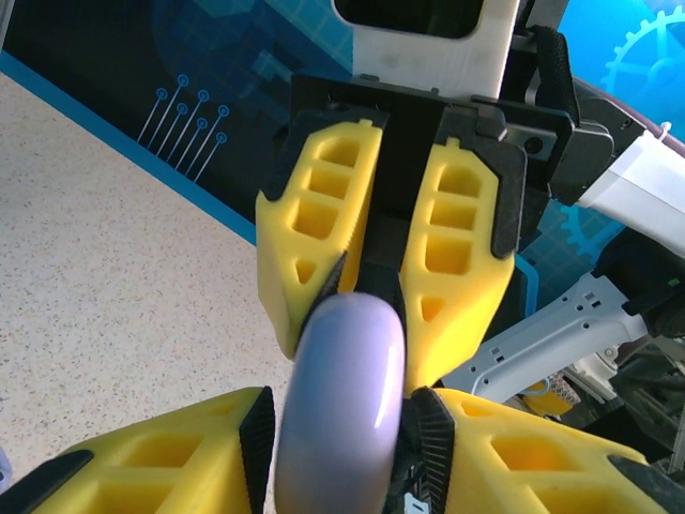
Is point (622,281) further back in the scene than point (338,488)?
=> yes
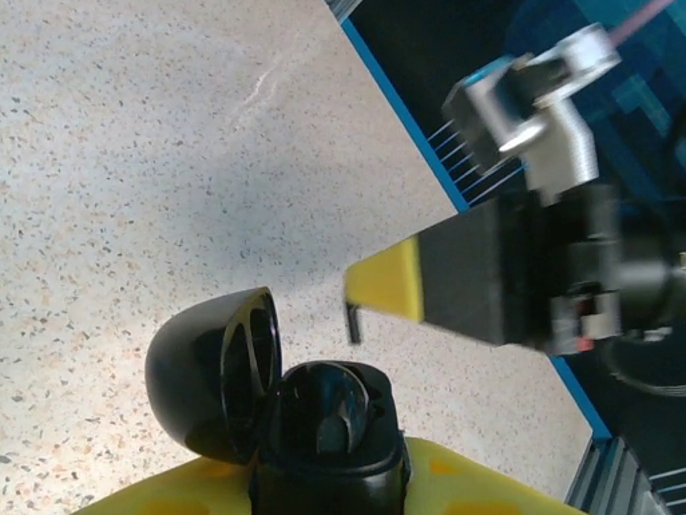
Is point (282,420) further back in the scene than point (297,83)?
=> no
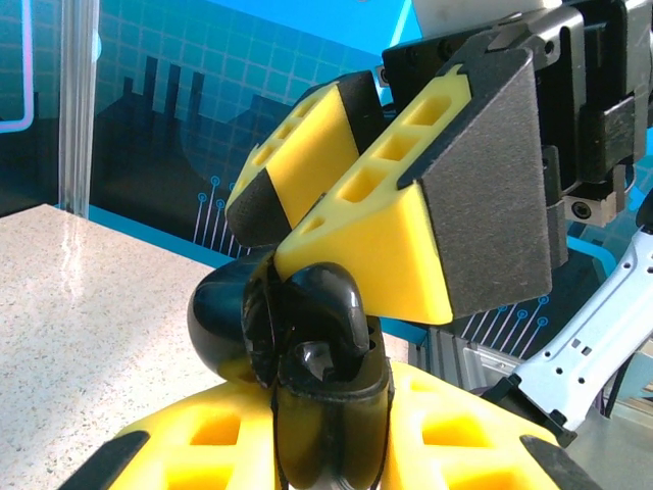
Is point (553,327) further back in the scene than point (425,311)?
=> yes
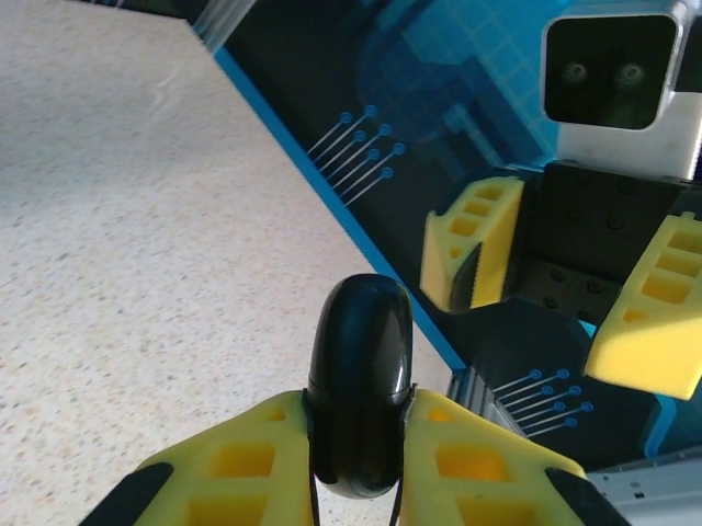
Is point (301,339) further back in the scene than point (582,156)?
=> yes
